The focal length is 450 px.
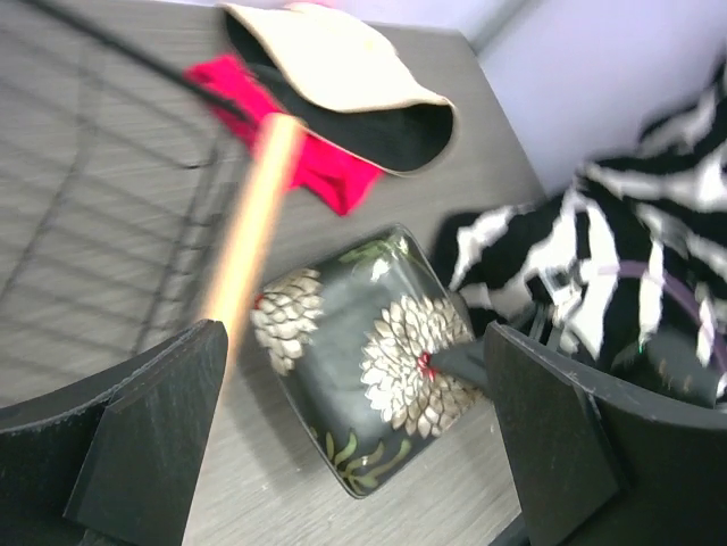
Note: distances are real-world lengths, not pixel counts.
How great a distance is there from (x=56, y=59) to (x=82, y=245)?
190mm

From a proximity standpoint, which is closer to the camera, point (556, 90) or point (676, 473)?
point (676, 473)

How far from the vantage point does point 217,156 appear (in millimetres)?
471

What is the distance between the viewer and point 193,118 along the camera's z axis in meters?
0.472

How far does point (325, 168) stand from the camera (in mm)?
510

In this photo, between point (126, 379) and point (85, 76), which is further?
point (85, 76)

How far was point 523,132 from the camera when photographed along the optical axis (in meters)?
0.839

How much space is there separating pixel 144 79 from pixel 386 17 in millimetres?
409

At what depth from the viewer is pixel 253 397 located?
1.332 ft

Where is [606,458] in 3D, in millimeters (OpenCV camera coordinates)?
(41, 31, 76)

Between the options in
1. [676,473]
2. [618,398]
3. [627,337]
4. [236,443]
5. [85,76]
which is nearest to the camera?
[676,473]

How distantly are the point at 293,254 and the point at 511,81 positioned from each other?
0.604 m

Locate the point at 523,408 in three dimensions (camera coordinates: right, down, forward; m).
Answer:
(0.041, 0.034, 0.114)

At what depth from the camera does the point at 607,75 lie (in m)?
0.708

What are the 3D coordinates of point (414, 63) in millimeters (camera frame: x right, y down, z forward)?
(79, -341, 713)

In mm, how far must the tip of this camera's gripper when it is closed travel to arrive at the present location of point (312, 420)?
250

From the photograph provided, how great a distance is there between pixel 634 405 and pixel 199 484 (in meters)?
0.367

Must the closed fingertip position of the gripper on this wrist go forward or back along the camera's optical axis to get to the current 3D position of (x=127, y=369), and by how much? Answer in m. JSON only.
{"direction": "back", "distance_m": 0.051}

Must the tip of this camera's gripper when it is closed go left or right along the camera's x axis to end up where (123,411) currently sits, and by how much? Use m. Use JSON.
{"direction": "left", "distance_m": 0.042}

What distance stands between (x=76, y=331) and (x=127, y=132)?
7.85 inches

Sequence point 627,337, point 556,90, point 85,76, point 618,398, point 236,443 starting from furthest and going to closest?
point 556,90 > point 627,337 > point 85,76 > point 236,443 > point 618,398

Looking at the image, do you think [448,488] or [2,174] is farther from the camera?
[448,488]

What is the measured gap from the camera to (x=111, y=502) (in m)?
0.081

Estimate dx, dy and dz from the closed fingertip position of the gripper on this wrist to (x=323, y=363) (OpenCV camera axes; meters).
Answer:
(-0.033, 0.059, 0.242)

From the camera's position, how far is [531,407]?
0.355 ft

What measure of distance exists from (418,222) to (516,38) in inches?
18.36

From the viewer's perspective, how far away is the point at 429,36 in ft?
2.503
